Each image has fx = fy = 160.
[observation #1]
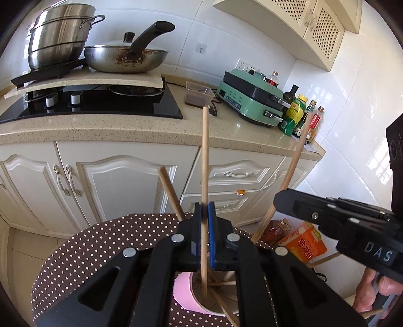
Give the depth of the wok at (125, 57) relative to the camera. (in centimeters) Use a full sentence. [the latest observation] Relative to the camera, the wok at (125, 57) sits at a depth of 30.1 centimetres.
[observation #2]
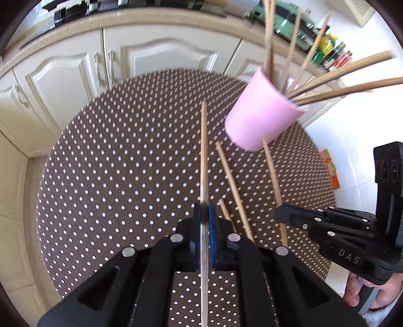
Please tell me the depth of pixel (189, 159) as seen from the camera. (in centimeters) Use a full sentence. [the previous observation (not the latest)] Relative to the camera, pixel (189, 159) sits at a depth of 44.0 centimetres.
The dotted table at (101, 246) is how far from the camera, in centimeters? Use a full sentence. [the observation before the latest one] Looking through the camera, the dotted table at (101, 246) is about 19.1 centimetres away.
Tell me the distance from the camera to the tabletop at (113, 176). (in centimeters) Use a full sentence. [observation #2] The photo places the tabletop at (113, 176) at a depth of 15.9 centimetres.
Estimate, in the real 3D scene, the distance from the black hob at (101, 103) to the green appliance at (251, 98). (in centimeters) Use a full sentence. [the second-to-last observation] The segment joining the black hob at (101, 103) and the green appliance at (251, 98) has a length of 53.1 centimetres.
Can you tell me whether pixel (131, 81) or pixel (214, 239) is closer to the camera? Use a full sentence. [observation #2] Of pixel (131, 81) and pixel (214, 239), the one in front from the camera's view is pixel (214, 239).
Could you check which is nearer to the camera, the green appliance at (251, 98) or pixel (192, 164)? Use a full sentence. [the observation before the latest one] In the comparison between the green appliance at (251, 98) and pixel (192, 164), the closer to the camera is pixel (192, 164).
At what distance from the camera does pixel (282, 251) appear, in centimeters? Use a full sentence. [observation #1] The distance between the camera and pixel (282, 251) comes out to 6.3 centimetres.
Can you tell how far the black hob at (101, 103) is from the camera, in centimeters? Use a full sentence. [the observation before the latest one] Measured from the camera, the black hob at (101, 103) is 34.9 centimetres away.
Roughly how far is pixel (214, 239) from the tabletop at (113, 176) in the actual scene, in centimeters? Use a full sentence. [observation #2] The actual distance between pixel (214, 239) and the tabletop at (113, 176) is close to 14.0 centimetres.
